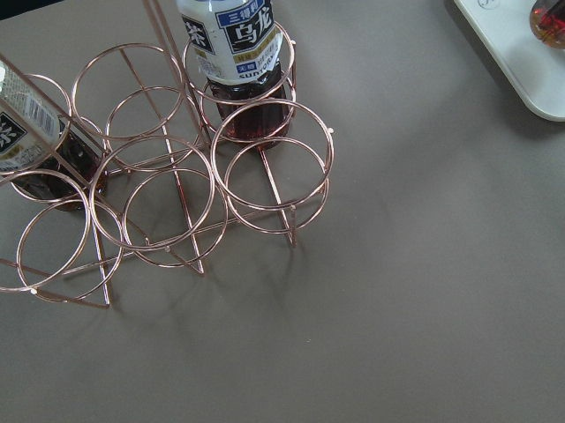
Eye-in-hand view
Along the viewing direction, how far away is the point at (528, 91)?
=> 42.8 cm
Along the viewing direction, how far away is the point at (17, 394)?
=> 35.2 cm
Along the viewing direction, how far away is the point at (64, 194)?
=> 35.0 cm
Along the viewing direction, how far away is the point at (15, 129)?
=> 26.5 cm
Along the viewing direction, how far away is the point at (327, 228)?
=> 39.1 cm
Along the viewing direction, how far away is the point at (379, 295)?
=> 36.9 cm
